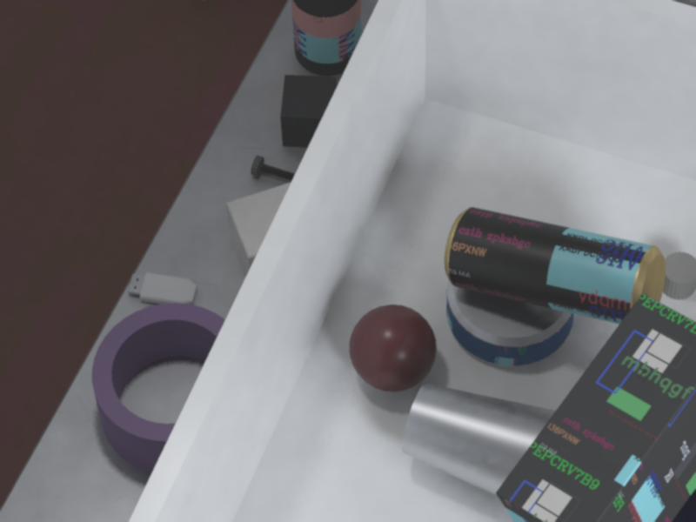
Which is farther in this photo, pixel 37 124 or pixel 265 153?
pixel 37 124

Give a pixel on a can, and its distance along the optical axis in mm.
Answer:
(552,264), 1508 mm

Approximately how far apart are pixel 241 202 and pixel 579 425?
34.1 cm

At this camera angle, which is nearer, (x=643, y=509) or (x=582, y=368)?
(x=643, y=509)

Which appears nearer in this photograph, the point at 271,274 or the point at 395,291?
the point at 271,274

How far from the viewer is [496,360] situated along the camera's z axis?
157.4 cm

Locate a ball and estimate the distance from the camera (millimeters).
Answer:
(392,348), 1531 millimeters

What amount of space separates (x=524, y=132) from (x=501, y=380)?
0.653 feet

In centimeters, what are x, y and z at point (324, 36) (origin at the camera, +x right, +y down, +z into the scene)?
(-1.6, -15.7, 167.4)

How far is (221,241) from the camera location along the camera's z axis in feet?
5.389

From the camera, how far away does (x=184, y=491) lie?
138.5cm

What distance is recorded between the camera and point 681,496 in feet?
4.631

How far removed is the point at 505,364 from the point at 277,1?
101.7 cm

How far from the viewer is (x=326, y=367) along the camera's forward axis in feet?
5.201

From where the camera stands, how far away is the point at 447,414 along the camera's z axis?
149.9cm

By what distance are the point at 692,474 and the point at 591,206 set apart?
290mm

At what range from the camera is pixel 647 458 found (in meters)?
1.346

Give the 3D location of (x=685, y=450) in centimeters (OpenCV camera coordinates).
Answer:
(19.5, 10.9, 138.5)

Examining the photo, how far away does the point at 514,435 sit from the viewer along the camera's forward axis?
58.46 inches
